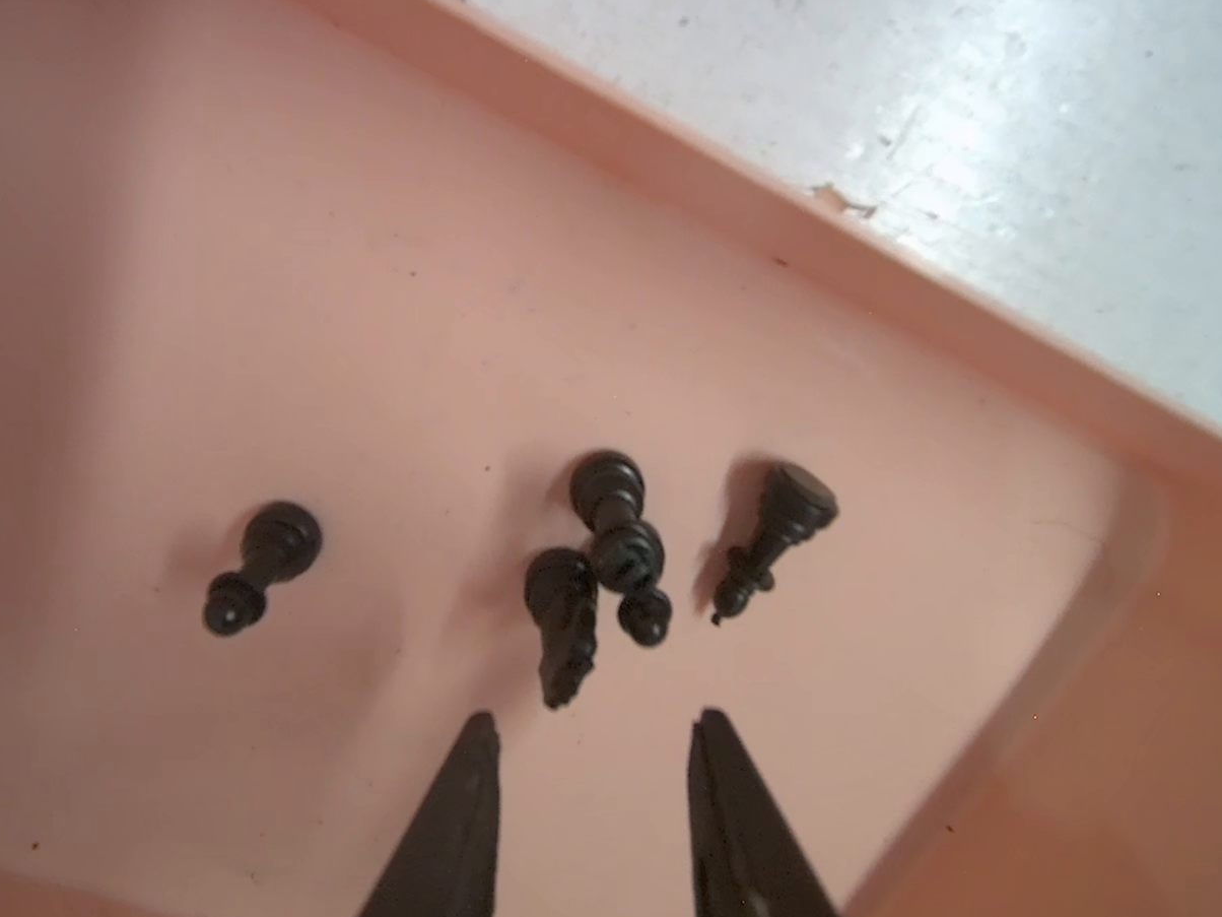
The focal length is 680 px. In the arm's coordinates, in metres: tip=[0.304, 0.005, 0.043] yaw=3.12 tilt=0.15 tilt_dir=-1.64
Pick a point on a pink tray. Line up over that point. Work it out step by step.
Pink tray: at (114, 220)
Spot straight below the gripper: (584, 694)
Offset right in the picture: about -0.069 m
Offset up in the picture: about 0.067 m
Picture right, in the arm's axes = (cos(yaw), sin(yaw)) = (cos(3.12), sin(3.12)) = (-1.000, 0.022)
Picture up, in the arm's axes = (-sin(yaw), cos(yaw)) = (-0.022, -1.000)
Move = offset right * picture right + offset up * picture up = -0.069 * (-1.000, 0.022) + 0.067 * (-0.022, -1.000) = (0.068, -0.069) m
Goal = tip + move = (0.304, 0.005) + (0.068, -0.069) = (0.372, -0.064) m
Length of the move = sqrt(0.068^2 + (-0.069)^2) = 0.097 m
Already lined up (within 0.02 m)? 0.097 >= 0.02, so no
